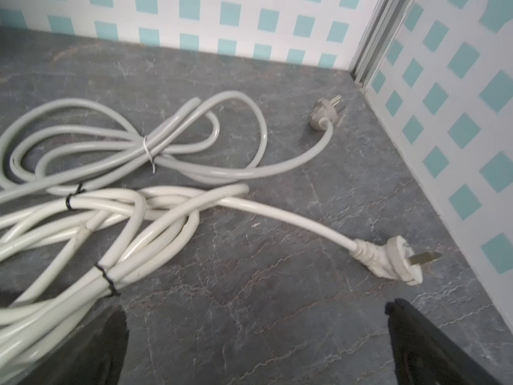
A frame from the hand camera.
<question>Side offset from my fingertips to the white plug at 399,260? Round it. Don't use digits.</question>
<answer>right: eleven centimetres</answer>
<question>What forward distance along the approach axis separates the fingertips from the white plug at 399,260? Round it. Don't use digits.</question>
<answer>nine centimetres</answer>
